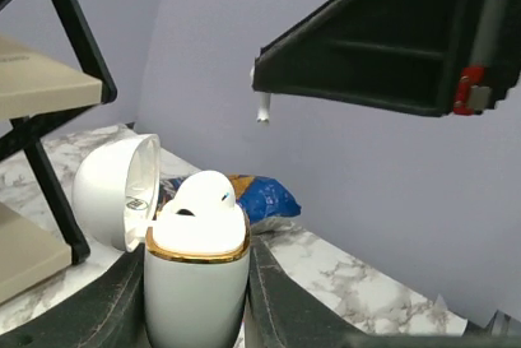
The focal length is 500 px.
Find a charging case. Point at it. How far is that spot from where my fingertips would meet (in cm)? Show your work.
Where the fingertips would meet: at (201, 248), depth ≈ 14.9 cm
Charging case: at (195, 240), depth ≈ 11.3 cm
Ahead = object depth - fingertip depth = 11.3 - 14.9 = -3.6 cm
Right of the fingertips ≈ 0.0 cm
Down from the fingertips ≈ -0.6 cm
Straight-line distance = √(ahead² + right² + down²) = √((-3.6)² + 0.0² + (-0.6)²) = 3.6 cm
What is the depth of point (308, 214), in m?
0.866
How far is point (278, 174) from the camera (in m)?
0.883
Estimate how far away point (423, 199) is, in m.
0.749
